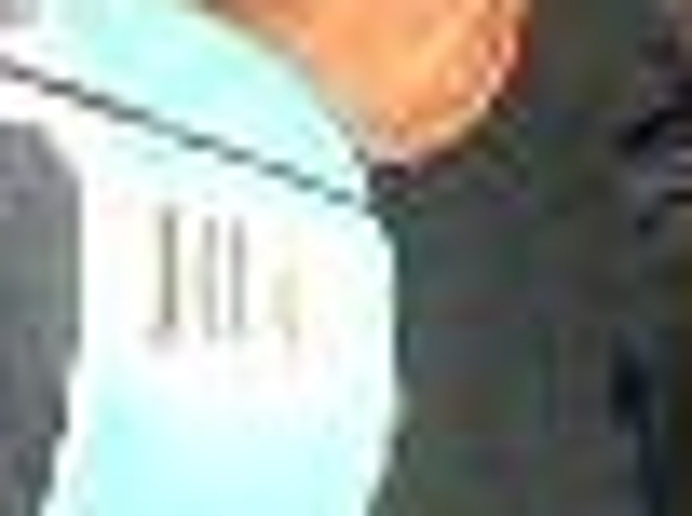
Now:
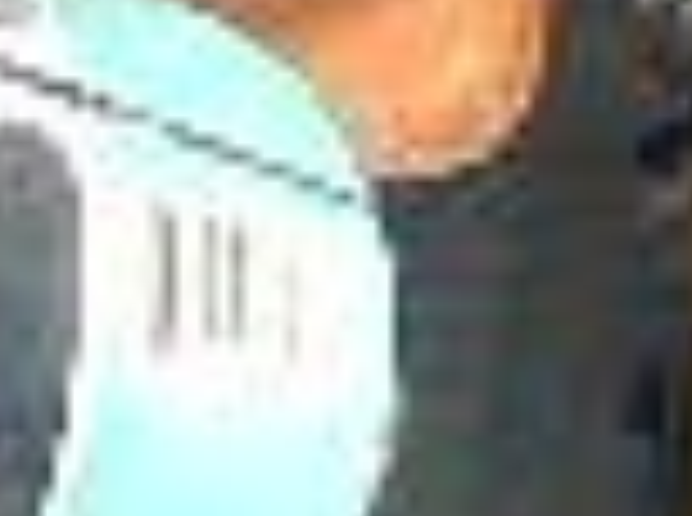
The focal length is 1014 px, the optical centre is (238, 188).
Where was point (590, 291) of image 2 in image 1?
[571, 281]
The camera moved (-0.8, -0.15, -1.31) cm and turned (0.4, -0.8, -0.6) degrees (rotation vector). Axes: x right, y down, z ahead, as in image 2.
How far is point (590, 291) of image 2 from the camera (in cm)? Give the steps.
Same point in image 1: (571, 281)
Lens distortion: too large to triangulate
Depth ≈ 45.1 cm
